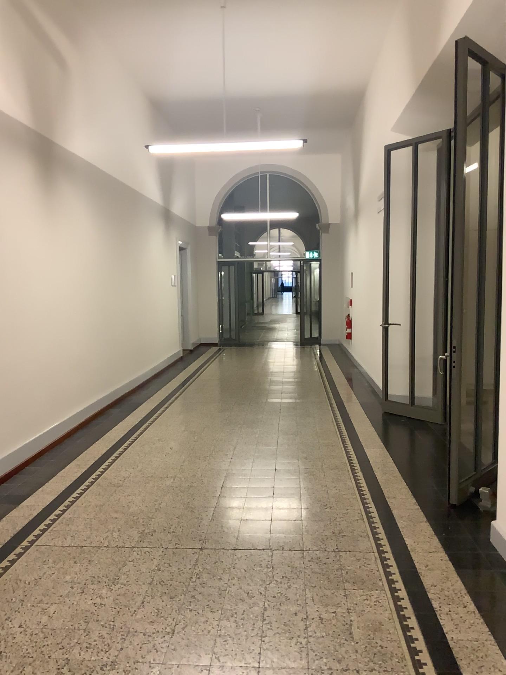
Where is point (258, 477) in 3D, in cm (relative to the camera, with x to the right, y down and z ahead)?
(5, 115, 439)

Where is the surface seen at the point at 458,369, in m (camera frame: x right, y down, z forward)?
(1.40, 0.27, 3.81)

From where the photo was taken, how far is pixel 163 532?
136 inches

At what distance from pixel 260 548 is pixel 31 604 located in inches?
48.8

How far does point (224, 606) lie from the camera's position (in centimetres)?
267

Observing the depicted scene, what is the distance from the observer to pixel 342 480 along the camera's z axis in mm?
4320

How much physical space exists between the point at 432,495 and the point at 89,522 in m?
2.36

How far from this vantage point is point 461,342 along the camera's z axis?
3785 mm

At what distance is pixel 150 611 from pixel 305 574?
824 mm

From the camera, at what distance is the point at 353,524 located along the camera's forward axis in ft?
11.6

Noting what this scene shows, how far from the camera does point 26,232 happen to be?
4887mm

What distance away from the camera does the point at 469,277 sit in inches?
147

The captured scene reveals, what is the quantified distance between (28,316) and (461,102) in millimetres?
3894

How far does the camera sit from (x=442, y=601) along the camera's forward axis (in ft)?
8.81

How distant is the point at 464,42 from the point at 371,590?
12.0 ft

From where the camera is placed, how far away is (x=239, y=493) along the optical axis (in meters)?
4.09

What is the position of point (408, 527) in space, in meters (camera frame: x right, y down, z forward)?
(0.98, 1.23, 3.49)

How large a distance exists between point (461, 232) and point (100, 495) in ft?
10.3
